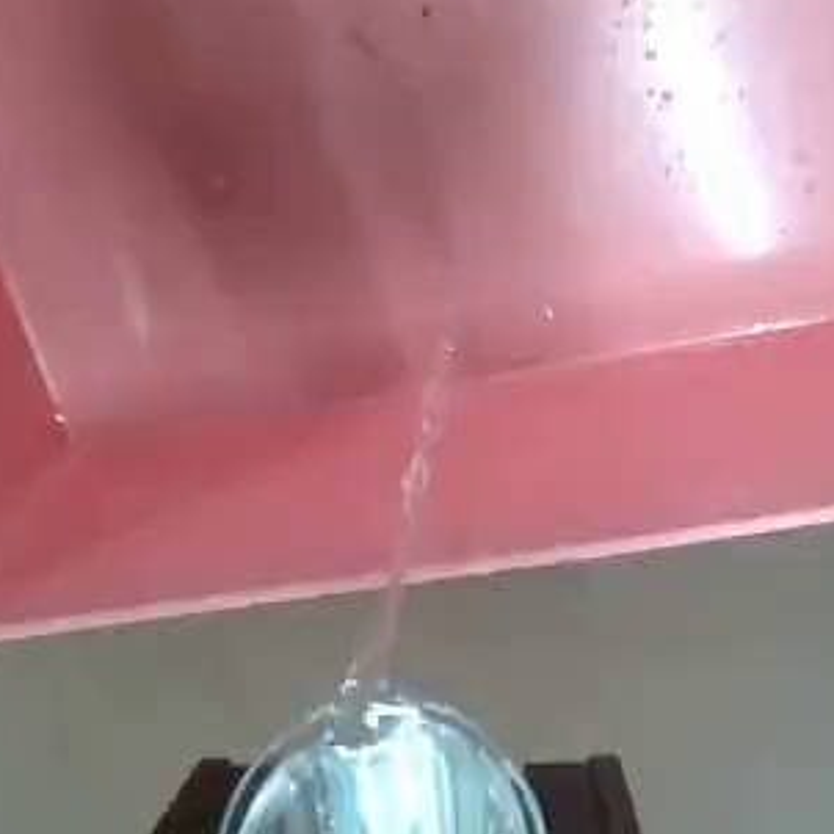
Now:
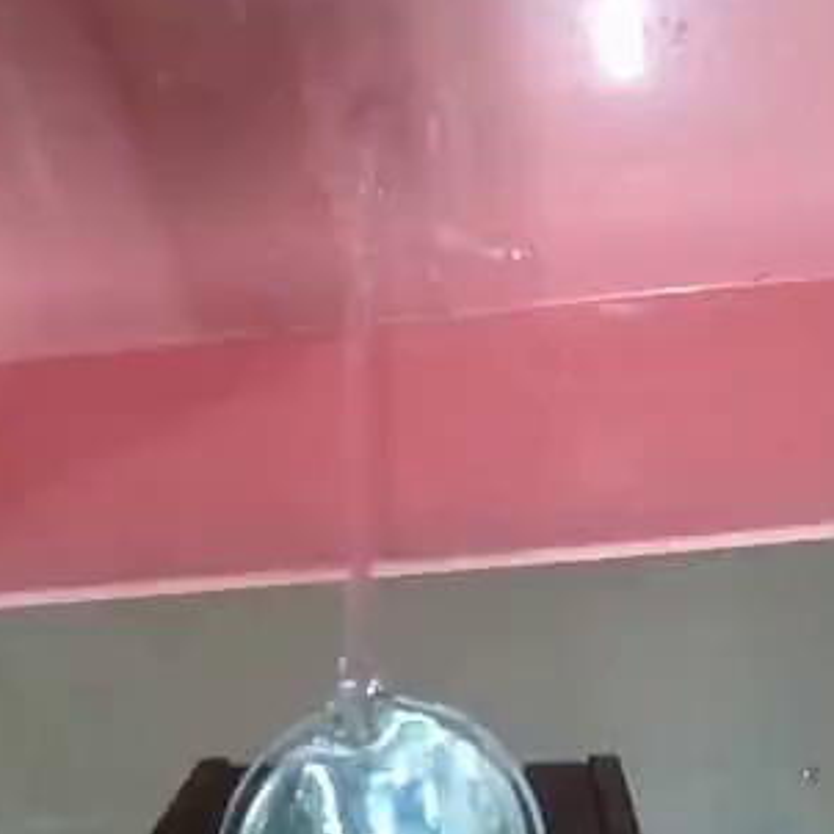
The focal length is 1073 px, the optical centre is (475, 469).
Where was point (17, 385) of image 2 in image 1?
[107, 462]
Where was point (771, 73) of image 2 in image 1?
[760, 129]
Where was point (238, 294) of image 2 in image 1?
[299, 369]
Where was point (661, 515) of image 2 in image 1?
[677, 511]
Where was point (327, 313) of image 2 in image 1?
[379, 382]
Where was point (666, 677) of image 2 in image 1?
[740, 746]
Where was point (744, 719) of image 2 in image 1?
[826, 791]
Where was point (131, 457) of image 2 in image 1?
[201, 507]
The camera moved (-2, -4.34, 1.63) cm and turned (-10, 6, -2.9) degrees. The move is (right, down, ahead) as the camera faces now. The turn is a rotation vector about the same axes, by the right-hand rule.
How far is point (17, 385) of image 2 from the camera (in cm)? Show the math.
Match in image 1: (107, 462)
Lens distortion: small
Corrected for the turn = (107, 462) rotated by (10, -6, 2.9) degrees = (-26, 245)
Parallax in y = 245 - 385 = -140 px
Pixels from centre = 245 - 469 = -224 px
Depth = (focal length × move down - pixels from centre × move ahead) / parallax = (1073 × (-4.34) - (-224) × 1.63) / (-140) = (-4656.82 - (-365.12)) / (-140) = -4291.7 / (-140) = 30.7 cm
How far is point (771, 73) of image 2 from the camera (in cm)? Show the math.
Match in image 1: (760, 129)
Lens distortion: small
Corrected for the turn = (760, 129) rotated by (10, -6, 2.9) degrees = (681, -67)
Parallax in y = -67 - 73 = -140 px
Pixels from centre = -67 - 469 = -536 px
Depth = (focal length × move down - pixels from centre × move ahead) / parallax = (1073 × (-4.34) - (-536) × 1.63) / (-140) = (-4656.82 - (-873.68)) / (-140) = -3783.14 / (-140) = 27.0 cm
